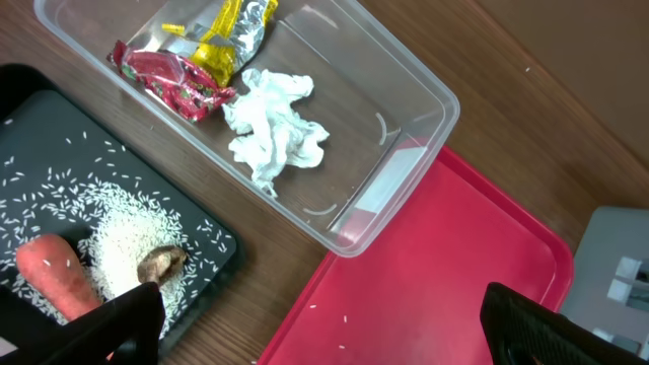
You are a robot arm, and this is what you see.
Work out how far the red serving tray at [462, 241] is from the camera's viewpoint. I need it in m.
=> Somewhere near 0.411m.
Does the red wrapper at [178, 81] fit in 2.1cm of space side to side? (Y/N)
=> N
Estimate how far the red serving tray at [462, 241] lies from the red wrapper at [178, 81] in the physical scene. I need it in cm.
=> About 37.4cm.
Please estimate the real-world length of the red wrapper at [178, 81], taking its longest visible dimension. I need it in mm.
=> It's 113mm long.
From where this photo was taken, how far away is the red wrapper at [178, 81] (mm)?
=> It's 331mm away.
